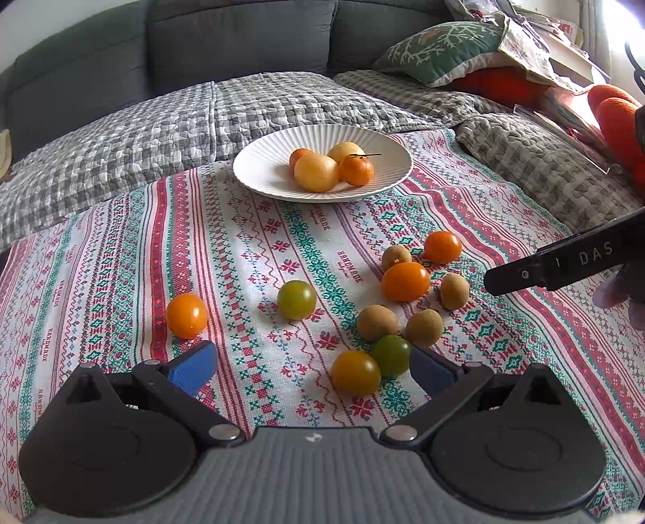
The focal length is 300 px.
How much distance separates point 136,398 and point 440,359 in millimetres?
114

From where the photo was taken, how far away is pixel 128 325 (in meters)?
0.217

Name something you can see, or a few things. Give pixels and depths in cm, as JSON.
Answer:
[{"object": "white plate", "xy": [258, 161], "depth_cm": 35.1}, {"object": "patterned cloth", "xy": [250, 250], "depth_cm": 27.1}]

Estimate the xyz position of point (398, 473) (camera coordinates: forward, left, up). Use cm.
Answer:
(4.8, -1.6, -3.9)

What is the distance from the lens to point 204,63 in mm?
663

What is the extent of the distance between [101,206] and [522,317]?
512 millimetres

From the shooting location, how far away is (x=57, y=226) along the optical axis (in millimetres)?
334

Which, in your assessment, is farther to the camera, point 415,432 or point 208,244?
point 208,244

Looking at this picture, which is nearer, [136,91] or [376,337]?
[376,337]

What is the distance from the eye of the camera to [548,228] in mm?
280

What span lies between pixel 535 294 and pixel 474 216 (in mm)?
120

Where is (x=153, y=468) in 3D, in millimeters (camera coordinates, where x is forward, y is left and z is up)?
(44, 31, -38)

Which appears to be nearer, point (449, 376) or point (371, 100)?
point (449, 376)

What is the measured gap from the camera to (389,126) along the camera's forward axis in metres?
0.429

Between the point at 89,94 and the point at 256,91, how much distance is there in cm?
55.9

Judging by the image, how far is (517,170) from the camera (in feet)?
1.181

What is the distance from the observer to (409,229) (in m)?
0.289

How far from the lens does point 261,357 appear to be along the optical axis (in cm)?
19.4
